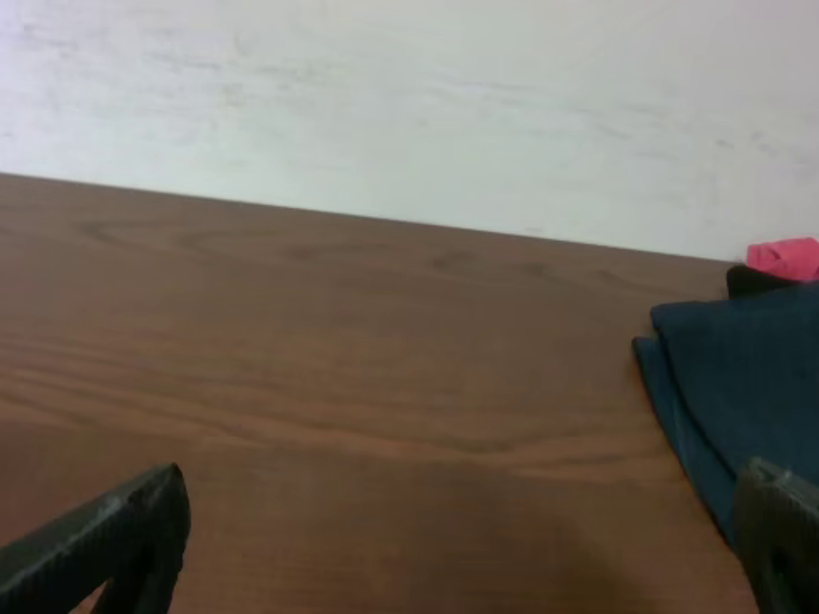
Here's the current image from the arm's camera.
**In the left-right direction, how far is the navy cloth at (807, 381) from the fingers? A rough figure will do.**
right 9 inches

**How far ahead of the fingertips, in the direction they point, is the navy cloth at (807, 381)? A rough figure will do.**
around 10 inches

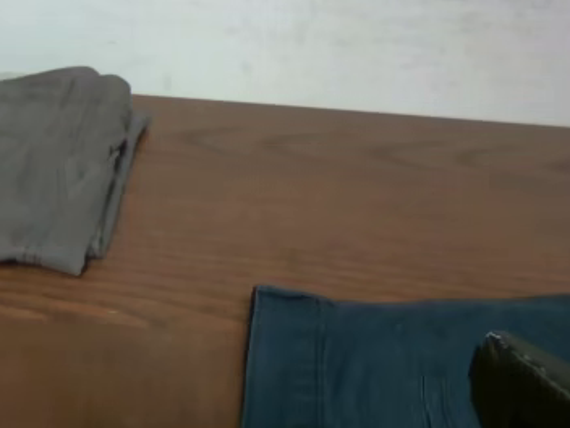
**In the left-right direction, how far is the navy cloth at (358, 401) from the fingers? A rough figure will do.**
right 3 inches

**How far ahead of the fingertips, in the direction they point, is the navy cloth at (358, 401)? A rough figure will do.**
around 5 inches

